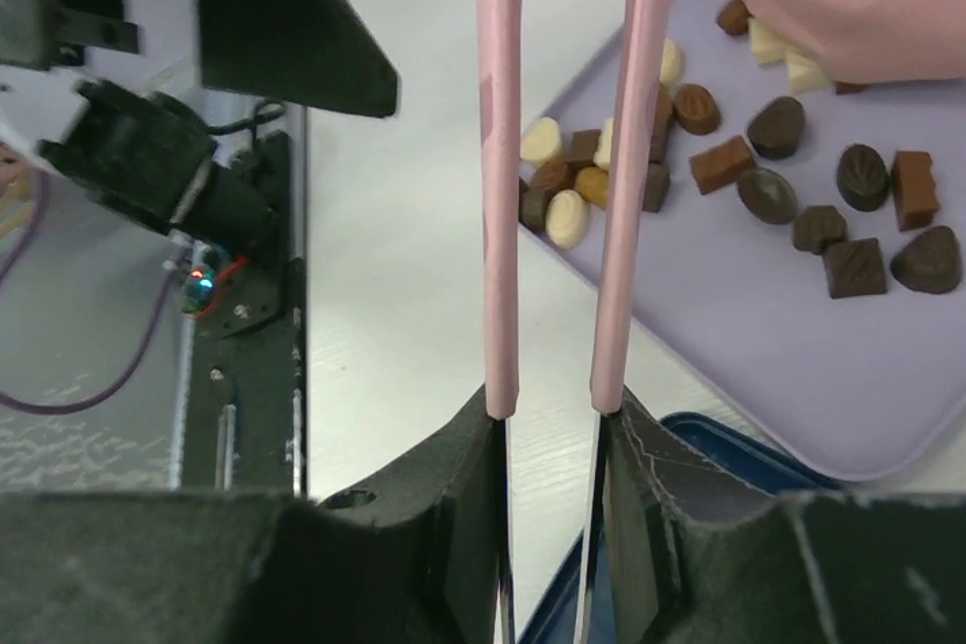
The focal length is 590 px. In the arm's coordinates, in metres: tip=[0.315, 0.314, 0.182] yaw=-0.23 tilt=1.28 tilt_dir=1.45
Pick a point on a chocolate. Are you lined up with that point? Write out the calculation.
Chocolate: at (771, 196)
Where the gripper would land if lowered straight down: (553, 387)
Offset right in the picture ≈ 0.066 m
Offset up in the picture ≈ 0.137 m
Picture right, in the arm's axes = (cos(yaw), sin(yaw)) = (cos(-0.23), sin(-0.23)) = (0.974, -0.228)
Picture up, in the arm's axes = (-sin(yaw), cos(yaw)) = (0.228, 0.974)
Move = offset right × picture right + offset up × picture up = 0.066 × (0.974, -0.228) + 0.137 × (0.228, 0.974) = (0.096, 0.118) m
New position = tip + move = (0.315, 0.314) + (0.096, 0.118) = (0.411, 0.432) m
Length of the move = √(0.096² + 0.118²) = 0.152 m
Lined up (within 0.02 m)? 0.152 ≥ 0.02, so no
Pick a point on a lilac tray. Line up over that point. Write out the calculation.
Lilac tray: at (870, 374)
Where the gripper would land if lowered straight down: (553, 387)
Offset right in the picture ≈ 0.098 m
Offset up in the picture ≈ 0.039 m
Picture right, in the arm's axes = (cos(yaw), sin(yaw)) = (cos(-0.23), sin(-0.23)) = (0.974, -0.228)
Picture up, in the arm's axes = (-sin(yaw), cos(yaw)) = (0.228, 0.974)
Move = offset right × picture right + offset up × picture up = 0.098 × (0.974, -0.228) + 0.039 × (0.228, 0.974) = (0.104, 0.016) m
New position = tip + move = (0.315, 0.314) + (0.104, 0.016) = (0.419, 0.330) m
Length of the move = √(0.104² + 0.016²) = 0.105 m
Already lined up (within 0.02 m)? 0.105 ≥ 0.02, so no
